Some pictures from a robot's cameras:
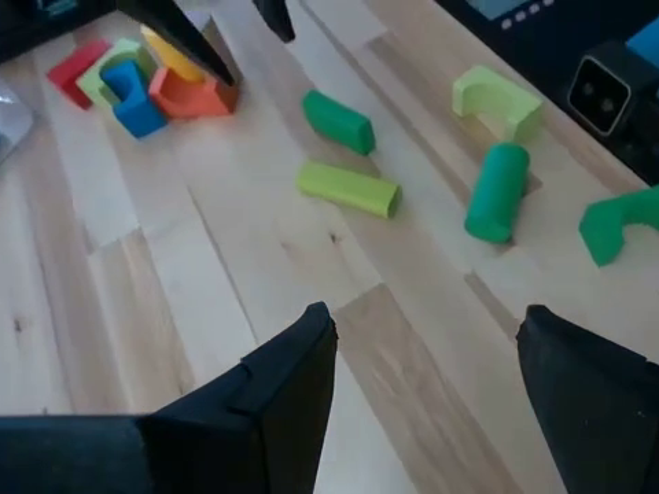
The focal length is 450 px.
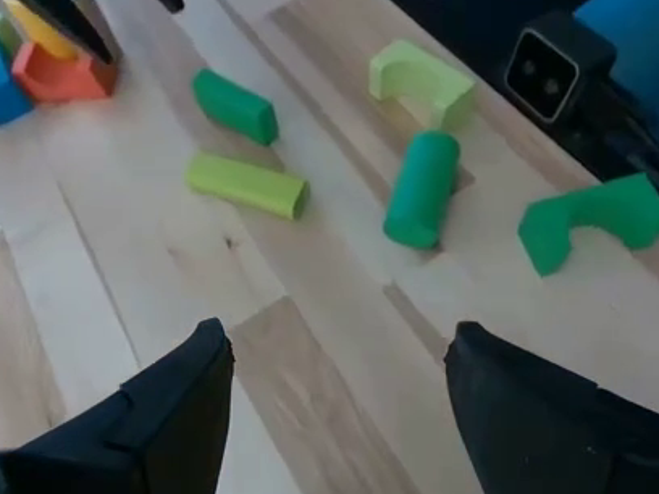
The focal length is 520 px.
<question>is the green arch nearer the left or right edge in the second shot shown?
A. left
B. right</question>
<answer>B</answer>
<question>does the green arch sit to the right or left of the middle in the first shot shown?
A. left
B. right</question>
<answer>B</answer>
